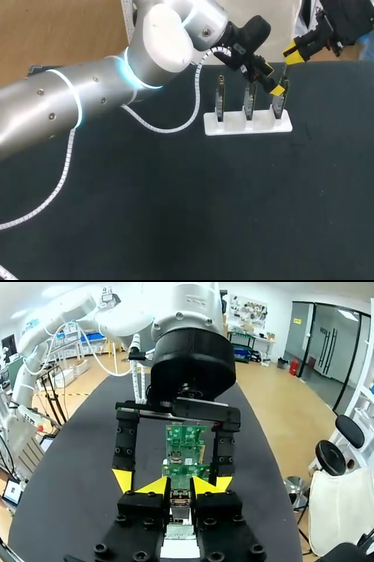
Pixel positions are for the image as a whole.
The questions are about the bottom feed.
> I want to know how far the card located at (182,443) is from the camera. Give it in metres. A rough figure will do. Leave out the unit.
0.27
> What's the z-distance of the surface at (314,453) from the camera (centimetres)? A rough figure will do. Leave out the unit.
134
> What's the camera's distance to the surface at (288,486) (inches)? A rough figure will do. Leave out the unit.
42
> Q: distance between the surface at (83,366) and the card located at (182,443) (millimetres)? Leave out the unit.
3554
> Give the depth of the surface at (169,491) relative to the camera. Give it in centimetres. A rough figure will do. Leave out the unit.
12
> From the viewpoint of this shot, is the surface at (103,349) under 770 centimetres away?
Yes.
